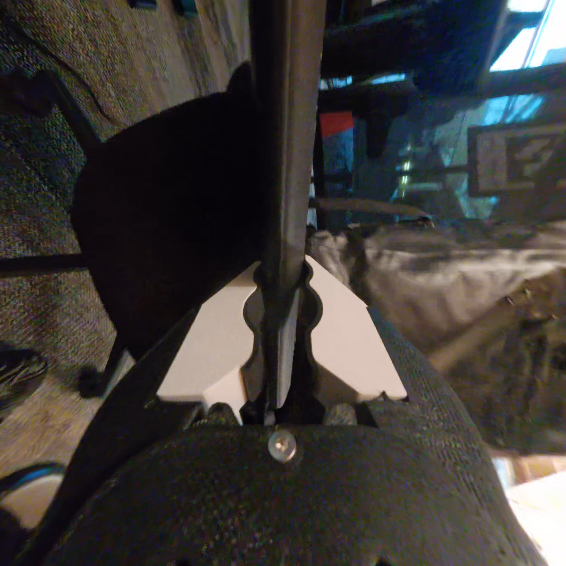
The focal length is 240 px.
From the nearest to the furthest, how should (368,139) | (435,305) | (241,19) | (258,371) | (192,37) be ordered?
(258,371) → (435,305) → (368,139) → (192,37) → (241,19)

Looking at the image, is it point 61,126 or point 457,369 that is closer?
point 457,369

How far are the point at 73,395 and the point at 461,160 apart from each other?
3.237 feet

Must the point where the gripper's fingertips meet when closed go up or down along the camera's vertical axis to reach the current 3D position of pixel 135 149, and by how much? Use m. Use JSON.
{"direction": "up", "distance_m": 0.073}

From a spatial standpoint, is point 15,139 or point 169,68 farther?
point 169,68

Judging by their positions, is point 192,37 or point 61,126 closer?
point 61,126

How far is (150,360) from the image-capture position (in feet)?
0.239

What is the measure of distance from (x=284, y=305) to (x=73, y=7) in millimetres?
818

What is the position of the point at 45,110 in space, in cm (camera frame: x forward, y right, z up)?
(44.3, -44.3, 32.1)

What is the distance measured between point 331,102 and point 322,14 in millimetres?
414

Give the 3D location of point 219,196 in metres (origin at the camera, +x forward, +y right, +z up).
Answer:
(0.194, -0.052, 0.071)

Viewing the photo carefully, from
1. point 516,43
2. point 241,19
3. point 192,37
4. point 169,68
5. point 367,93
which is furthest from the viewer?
point 516,43

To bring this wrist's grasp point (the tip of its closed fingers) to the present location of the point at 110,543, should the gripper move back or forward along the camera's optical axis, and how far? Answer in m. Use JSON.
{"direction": "back", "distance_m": 0.114}

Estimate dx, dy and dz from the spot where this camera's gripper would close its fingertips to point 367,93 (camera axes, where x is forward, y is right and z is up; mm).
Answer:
(219, 132, 283)

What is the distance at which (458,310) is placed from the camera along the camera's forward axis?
26.6 cm

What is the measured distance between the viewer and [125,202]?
15.9cm

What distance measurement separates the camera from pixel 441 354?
0.921 feet

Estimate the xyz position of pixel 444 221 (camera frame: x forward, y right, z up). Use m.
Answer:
(0.312, 0.212, 0.081)

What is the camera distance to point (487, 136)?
663 millimetres

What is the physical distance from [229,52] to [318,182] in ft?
3.044

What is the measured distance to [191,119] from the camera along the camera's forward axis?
17.9 cm

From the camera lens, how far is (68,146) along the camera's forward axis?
508 millimetres

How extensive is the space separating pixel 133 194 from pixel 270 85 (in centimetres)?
13.7

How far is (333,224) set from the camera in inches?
13.56

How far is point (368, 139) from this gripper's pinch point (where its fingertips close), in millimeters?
385

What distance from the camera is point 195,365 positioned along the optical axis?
0.234 ft

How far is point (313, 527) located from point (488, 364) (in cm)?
34.4
